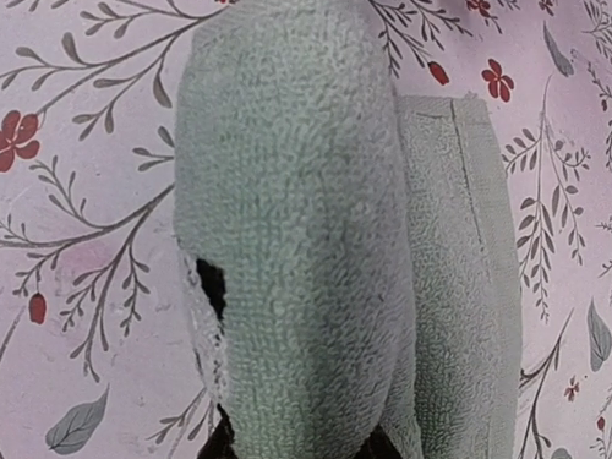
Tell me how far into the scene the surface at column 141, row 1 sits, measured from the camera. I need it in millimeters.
109 mm.
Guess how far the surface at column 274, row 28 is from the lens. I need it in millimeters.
65 mm.
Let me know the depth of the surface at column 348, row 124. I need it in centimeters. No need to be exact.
6 cm.
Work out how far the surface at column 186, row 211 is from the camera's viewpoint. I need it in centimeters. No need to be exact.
8 cm.
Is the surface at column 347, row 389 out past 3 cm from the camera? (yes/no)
Yes.
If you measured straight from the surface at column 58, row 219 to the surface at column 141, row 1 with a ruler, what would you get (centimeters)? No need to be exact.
7 cm.
